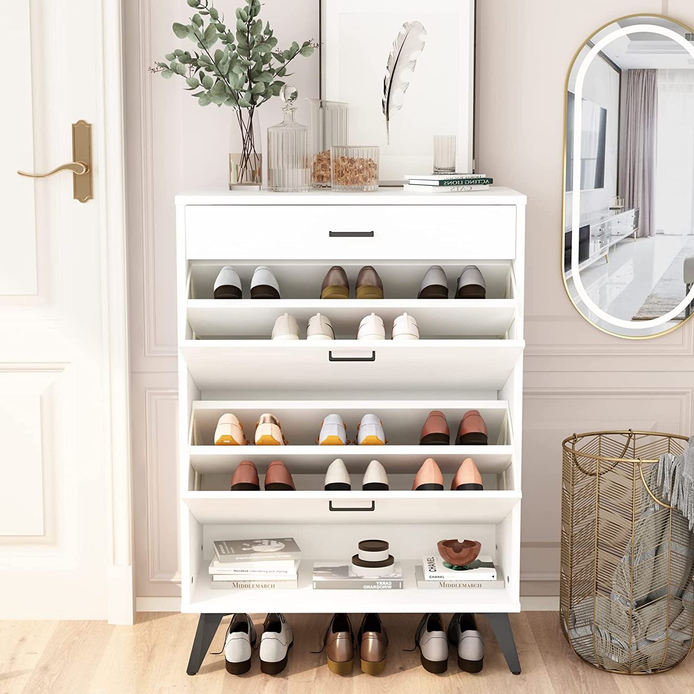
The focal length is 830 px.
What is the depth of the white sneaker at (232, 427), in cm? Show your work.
Opposite edges: (229, 413), (229, 445)
Physical size across the view ≈ 9.2 cm
Size in the image = 445 − 413 = 32 px
Depth = focal length × physical size ÷ size in the image = 830 × 9.2 ÷ 32 = 238.6 cm
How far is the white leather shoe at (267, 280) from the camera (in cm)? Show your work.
Opposite edges: (264, 266), (264, 299)
Physical size across the view ≈ 9.2 cm
Size in the image = 299 − 266 = 33 px
Depth = focal length × physical size ÷ size in the image = 830 × 9.2 ÷ 33 = 231.4 cm
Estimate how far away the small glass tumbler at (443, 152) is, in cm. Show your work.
Opposite edges: (444, 135), (444, 173)
Physical size across the view ≈ 11.6 cm
Size in the image = 173 − 135 = 38 px
Depth = focal length × physical size ÷ size in the image = 830 × 11.6 ÷ 38 = 253.4 cm
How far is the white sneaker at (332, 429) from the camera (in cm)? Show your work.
Opposite edges: (332, 413), (332, 445)
Physical size across the view ≈ 9.0 cm
Size in the image = 445 − 413 = 32 px
Depth = focal length × physical size ÷ size in the image = 830 × 9.0 ÷ 32 = 233.4 cm
